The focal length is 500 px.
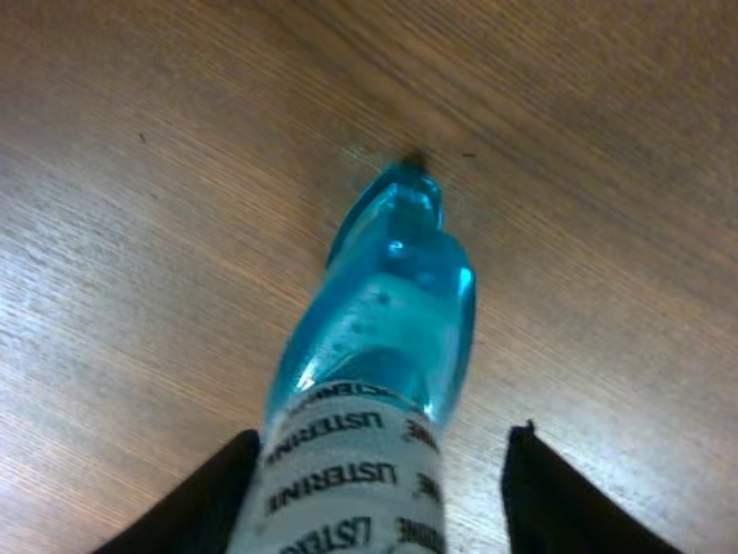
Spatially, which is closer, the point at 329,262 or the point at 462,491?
the point at 329,262

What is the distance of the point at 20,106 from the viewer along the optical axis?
218 mm

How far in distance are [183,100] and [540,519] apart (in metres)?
0.206

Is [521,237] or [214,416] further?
[214,416]

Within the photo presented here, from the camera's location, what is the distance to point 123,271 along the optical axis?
0.241m

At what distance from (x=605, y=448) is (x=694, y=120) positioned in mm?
164

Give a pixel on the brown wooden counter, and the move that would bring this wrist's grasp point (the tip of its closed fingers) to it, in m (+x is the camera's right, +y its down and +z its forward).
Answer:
[79, 183], offset (-0.133, -0.076, 0.133)

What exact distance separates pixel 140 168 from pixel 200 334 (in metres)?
0.082

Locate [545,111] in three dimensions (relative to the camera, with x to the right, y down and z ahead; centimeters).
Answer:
(7.3, -6.8, 20.2)

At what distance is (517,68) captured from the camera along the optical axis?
19.8 cm

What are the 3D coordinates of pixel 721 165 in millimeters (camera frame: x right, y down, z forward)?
(149, -47, 203)

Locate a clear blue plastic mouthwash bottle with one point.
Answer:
[395,308]

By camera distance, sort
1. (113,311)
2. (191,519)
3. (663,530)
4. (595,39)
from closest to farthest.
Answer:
1. (191,519)
2. (595,39)
3. (113,311)
4. (663,530)

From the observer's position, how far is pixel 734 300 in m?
0.222

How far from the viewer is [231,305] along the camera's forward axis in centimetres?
24.2

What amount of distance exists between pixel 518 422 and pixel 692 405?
86 millimetres

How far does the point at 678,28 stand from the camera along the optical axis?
18.8 cm

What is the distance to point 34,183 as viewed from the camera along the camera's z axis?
23.0 centimetres

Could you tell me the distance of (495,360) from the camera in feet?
0.792
